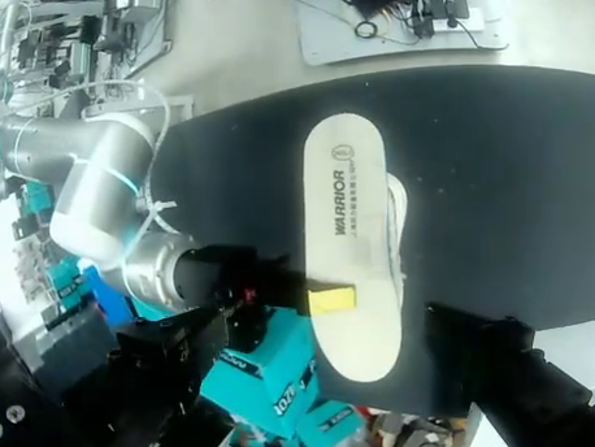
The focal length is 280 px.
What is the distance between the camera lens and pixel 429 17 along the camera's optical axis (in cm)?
64.3

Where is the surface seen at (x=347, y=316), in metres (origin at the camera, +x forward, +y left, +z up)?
(0.235, -0.044, -0.084)

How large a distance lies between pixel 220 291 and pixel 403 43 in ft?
3.147

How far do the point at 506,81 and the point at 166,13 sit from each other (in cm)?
177.3

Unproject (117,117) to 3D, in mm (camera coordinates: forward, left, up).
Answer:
(260, 218, 121)

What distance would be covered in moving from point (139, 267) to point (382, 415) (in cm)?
160.7

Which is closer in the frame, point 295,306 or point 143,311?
point 295,306

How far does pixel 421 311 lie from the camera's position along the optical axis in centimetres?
38.2

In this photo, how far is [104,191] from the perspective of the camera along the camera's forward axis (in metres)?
0.250

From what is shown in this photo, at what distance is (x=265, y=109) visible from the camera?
387 millimetres

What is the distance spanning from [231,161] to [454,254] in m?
0.376

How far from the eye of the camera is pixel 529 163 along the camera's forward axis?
24.0 centimetres

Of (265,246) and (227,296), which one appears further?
(265,246)

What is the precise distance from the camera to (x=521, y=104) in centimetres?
22.1

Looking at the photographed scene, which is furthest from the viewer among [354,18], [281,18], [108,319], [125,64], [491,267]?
[125,64]

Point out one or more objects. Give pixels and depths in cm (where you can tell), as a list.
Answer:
- insole [352,243]: 21.8 cm
- shoe [399,222]

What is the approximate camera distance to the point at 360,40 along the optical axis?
2.694 feet

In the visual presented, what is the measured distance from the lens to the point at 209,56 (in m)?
1.168
